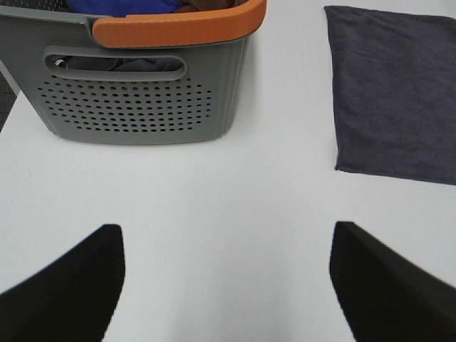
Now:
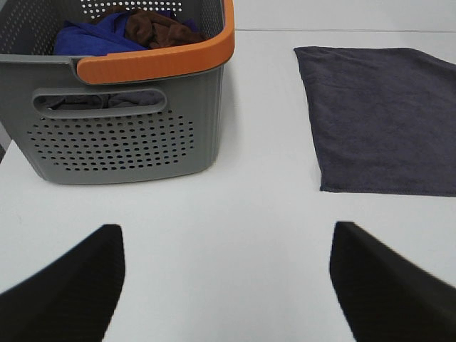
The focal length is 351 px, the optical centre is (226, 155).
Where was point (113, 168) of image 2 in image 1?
[125, 130]
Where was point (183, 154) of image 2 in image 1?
[198, 122]
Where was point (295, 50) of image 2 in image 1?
[325, 8]
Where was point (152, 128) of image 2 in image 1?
[168, 95]
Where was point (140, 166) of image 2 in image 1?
[153, 130]
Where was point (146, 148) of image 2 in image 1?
[160, 114]
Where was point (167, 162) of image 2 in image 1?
[180, 129]
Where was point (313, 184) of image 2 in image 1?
[328, 162]
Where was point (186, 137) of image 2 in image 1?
[203, 105]
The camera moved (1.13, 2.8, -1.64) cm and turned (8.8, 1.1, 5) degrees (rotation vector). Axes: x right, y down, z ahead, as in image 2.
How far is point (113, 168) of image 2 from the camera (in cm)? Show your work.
Match in image 1: (125, 130)
Lens distortion: small
Corrected for the turn = (125, 130) rotated by (-8.8, -1.1, -5) degrees = (118, 193)
Disparity in y = 193 − 168 = 25 px
Pixels from centre = 193 − 155 = 38 px
Depth = (focal length × move down − pixels from centre × move ahead) ÷ disparity = (351 × 2.8 − 38 × (-1.64)) ÷ 25 = (982.8 − (-62.32)) ÷ 25 = 1045.12 ÷ 25 = 41.8 cm
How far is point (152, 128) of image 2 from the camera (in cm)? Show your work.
Match in image 1: (168, 95)
Lens distortion: small
Corrected for the turn = (168, 95) rotated by (-8.8, -1.1, -5) degrees = (159, 155)
Disparity in y = 155 − 128 = 27 px
Pixels from centre = 155 − 155 = 0 px
Depth = (focal length × move down − pixels from centre × move ahead) ÷ disparity = (351 × 2.8 − 0 × (-1.64)) ÷ 27 = (982.8 − 0) ÷ 27 = 982.8 ÷ 27 = 36.4 cm
